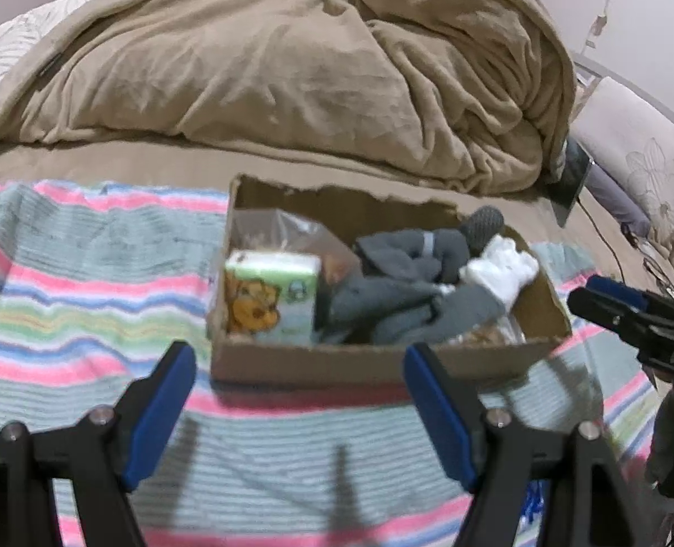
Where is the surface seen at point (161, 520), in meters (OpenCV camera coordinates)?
(-0.073, 0.111, 0.106)

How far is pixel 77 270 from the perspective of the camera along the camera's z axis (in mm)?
210

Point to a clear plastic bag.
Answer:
[276,230]

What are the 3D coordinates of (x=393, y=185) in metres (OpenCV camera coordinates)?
(0.082, -0.125, 0.475)

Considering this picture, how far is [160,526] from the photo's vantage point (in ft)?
0.342

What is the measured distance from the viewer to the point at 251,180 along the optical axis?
218 mm

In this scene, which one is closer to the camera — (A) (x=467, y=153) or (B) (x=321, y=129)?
(B) (x=321, y=129)

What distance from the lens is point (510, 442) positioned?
67mm

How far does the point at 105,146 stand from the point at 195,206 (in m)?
0.221

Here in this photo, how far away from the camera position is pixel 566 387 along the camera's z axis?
262 mm

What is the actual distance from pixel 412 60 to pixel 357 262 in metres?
0.394

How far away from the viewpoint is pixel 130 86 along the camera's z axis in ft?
1.032

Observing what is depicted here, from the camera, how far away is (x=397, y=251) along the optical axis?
0.784ft

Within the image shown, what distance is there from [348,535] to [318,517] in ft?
0.081

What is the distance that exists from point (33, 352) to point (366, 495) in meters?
0.234

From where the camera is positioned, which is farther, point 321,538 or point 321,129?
point 321,129

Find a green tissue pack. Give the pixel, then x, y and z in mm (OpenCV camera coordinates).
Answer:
(272, 299), at (-32, 13, 166)

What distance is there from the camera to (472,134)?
0.503 metres

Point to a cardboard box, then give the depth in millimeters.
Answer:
[355, 362], 172 millimeters

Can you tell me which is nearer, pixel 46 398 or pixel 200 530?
pixel 200 530

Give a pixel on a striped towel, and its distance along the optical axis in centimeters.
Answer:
[39,302], 17.8 centimeters

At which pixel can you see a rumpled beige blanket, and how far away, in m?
[299,68], 0.373 m
